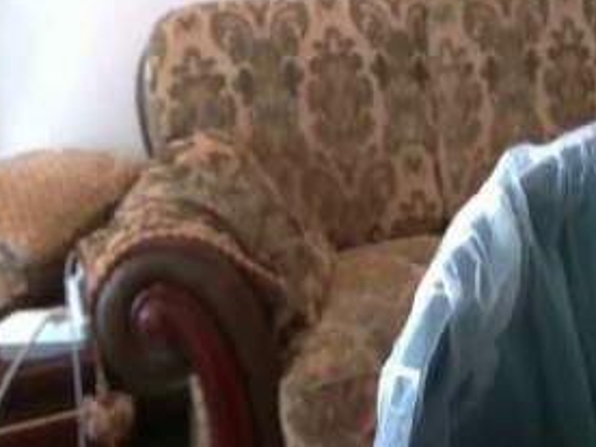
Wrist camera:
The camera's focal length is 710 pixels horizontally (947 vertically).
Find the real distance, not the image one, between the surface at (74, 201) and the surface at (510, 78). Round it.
119 cm
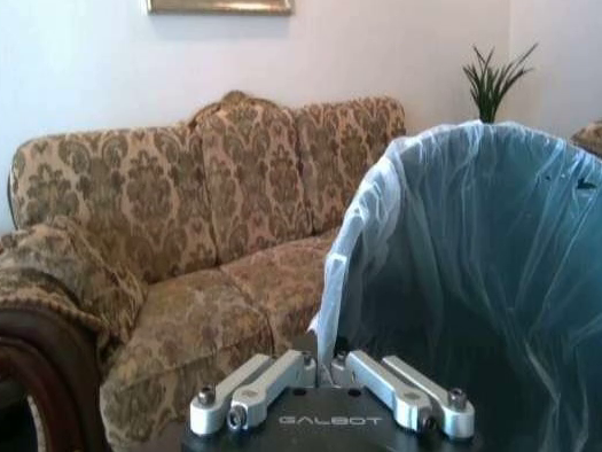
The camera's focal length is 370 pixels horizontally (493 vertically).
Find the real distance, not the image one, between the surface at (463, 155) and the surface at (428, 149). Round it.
3 cm
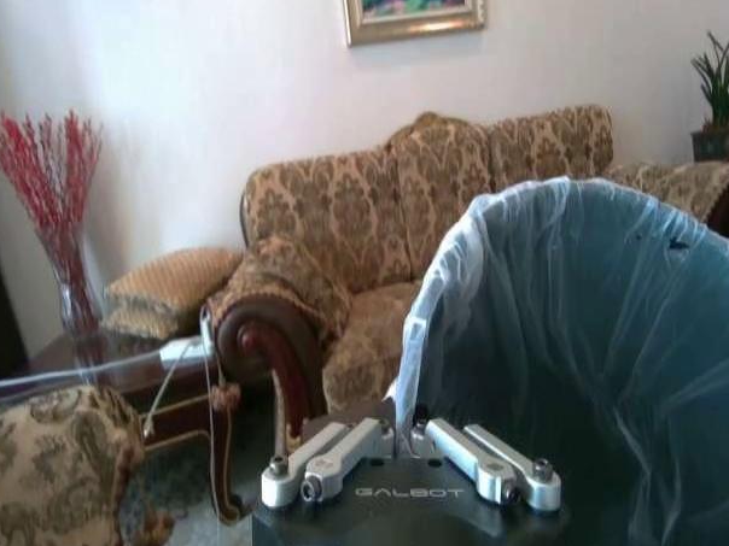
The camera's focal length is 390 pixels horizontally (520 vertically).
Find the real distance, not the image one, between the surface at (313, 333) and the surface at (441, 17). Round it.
162 cm
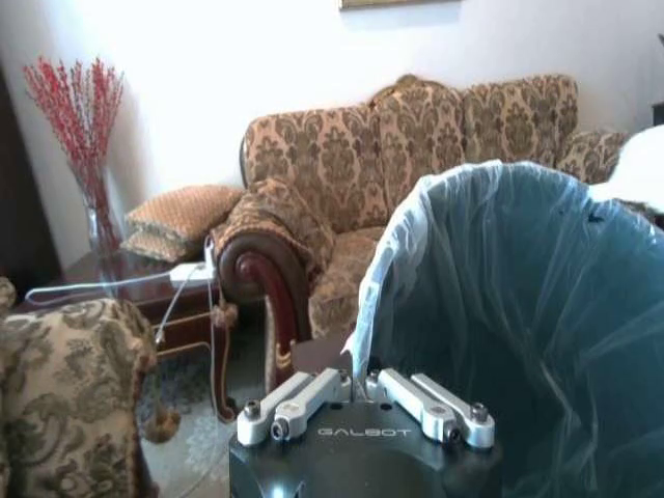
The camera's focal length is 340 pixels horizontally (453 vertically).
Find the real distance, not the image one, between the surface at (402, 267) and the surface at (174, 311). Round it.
131 cm
